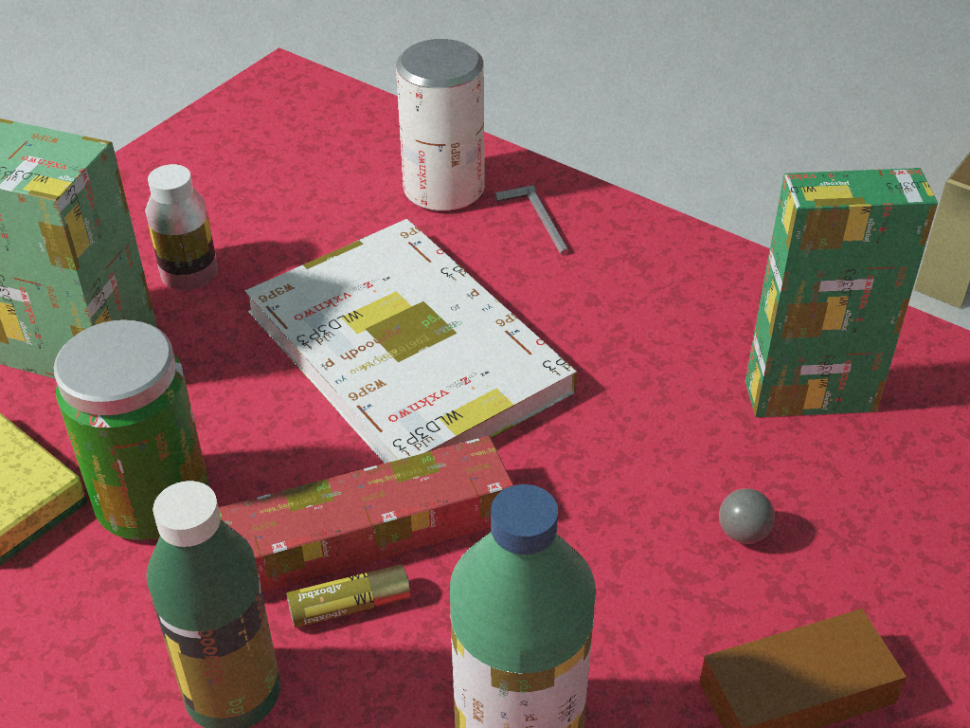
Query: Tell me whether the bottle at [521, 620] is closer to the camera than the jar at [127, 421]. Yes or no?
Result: yes
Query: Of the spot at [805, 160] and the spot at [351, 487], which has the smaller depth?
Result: The spot at [351, 487] is closer.
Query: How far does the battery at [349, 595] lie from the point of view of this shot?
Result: Looks like 76.7 cm.
